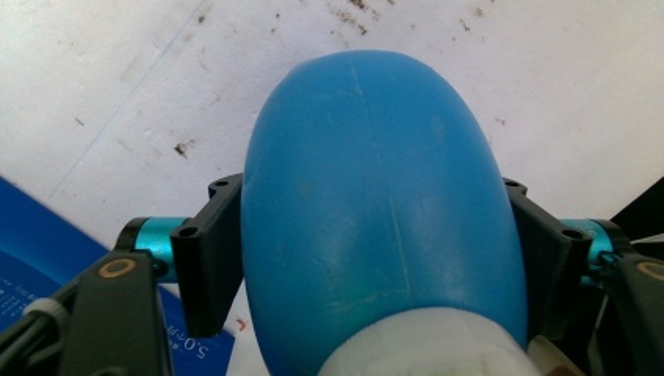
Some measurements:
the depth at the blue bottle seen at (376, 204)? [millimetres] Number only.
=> 68
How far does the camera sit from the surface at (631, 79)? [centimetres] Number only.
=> 21.6
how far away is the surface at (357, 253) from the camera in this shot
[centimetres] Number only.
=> 6.5
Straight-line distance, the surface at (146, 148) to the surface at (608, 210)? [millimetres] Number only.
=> 322
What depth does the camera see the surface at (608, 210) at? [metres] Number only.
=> 0.249
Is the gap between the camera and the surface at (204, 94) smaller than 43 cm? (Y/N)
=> Y.
